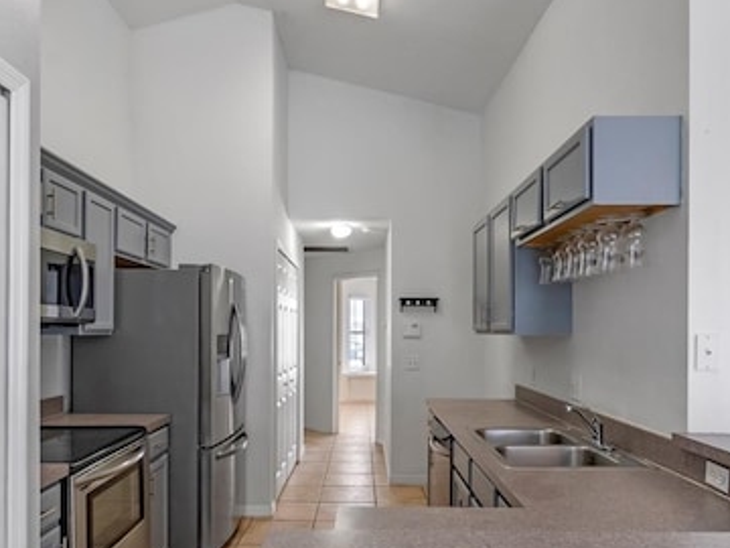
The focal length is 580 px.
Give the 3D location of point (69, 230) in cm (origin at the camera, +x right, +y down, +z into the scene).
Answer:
(-138, -20, 272)

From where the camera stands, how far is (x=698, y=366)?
6.47 feet

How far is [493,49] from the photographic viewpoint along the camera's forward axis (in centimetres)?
437

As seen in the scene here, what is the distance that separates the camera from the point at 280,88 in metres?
5.04

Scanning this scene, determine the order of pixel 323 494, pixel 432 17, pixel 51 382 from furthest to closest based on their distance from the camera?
pixel 323 494 → pixel 432 17 → pixel 51 382

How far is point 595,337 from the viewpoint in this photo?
2821mm

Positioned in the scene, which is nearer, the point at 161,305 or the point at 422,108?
the point at 161,305

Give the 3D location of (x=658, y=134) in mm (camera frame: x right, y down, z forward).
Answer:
(1016, -473, 2093)

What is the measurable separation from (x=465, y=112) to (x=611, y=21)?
9.18 ft

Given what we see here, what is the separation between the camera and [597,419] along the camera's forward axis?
2.62 m

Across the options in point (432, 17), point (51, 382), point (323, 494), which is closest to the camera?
point (51, 382)

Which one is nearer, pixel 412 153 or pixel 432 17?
pixel 432 17

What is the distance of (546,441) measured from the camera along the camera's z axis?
2914 millimetres

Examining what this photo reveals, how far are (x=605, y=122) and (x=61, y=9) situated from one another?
3.04 m

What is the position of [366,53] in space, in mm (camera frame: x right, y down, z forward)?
(4, -1754, 4885)

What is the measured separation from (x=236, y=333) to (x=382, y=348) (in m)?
3.03

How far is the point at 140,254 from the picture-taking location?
362 cm

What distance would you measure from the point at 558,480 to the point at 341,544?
43.5 inches

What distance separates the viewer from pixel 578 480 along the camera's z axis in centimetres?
183

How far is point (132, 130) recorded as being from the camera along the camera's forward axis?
14.6ft

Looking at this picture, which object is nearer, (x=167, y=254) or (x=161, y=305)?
(x=161, y=305)

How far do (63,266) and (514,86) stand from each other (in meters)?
3.35

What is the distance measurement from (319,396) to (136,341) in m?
5.04
